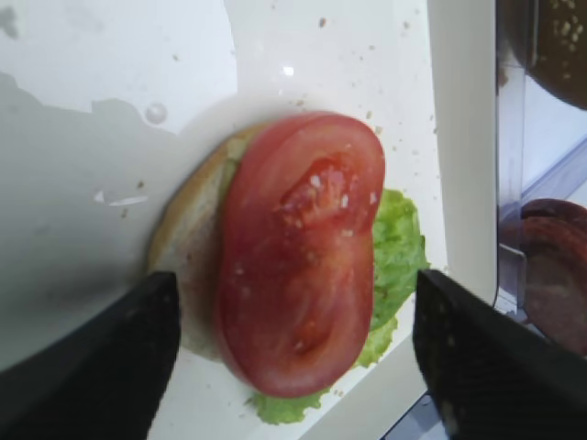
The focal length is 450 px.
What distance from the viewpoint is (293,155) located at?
5.05 inches

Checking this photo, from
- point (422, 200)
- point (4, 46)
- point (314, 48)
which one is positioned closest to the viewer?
point (4, 46)

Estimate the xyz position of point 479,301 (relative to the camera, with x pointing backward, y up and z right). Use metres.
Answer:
(-0.098, -0.022, 0.040)

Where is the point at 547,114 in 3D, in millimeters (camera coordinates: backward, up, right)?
(-270, 51, 150)

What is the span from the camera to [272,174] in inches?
4.98

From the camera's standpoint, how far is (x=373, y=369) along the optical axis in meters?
0.239

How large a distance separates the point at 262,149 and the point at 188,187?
0.025 meters

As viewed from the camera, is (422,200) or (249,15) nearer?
(249,15)

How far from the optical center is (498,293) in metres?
0.262

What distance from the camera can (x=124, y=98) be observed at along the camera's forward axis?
0.119 m

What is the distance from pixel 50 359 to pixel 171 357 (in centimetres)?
4.1

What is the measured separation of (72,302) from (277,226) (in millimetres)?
62

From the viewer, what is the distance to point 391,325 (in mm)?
213

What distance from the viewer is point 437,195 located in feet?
0.736

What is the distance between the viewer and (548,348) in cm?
7.8

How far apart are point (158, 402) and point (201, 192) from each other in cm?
5.6

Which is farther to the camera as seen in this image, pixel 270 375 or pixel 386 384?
pixel 386 384

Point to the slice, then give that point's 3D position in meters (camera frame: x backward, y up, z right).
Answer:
(299, 252), at (-0.139, -0.017, 0.002)
